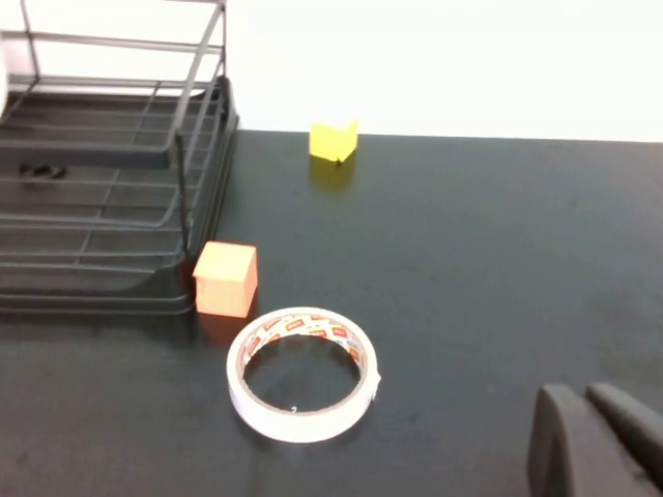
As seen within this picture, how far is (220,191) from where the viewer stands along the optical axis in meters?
0.56

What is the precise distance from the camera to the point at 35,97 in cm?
63.9

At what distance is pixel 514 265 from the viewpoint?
0.51 meters

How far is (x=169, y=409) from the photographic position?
1.284ft

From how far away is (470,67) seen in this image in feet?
2.14

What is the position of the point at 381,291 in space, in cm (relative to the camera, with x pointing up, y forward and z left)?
(-2.2, 48.1, -4.0)

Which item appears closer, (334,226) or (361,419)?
(361,419)

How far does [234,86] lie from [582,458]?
24.77 inches

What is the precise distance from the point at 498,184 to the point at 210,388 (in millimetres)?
343

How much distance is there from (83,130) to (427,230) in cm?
33.7

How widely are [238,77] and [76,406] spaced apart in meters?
0.40

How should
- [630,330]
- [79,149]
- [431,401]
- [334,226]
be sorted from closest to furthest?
1. [79,149]
2. [431,401]
3. [630,330]
4. [334,226]

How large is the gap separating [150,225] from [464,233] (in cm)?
26.3

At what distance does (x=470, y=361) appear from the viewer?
43.5 cm

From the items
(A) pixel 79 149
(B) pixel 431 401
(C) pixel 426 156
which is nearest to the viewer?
(A) pixel 79 149

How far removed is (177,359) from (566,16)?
0.49 metres

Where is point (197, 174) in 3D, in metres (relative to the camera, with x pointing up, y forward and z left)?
(0.076, 0.539, 0.113)

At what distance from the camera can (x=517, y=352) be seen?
1.460 ft

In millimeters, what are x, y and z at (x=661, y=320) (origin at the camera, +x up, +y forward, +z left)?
(-43, 478, -250)

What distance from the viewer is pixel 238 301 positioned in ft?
1.46

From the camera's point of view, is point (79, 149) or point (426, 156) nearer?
point (79, 149)

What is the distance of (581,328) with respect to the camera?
46.6 cm
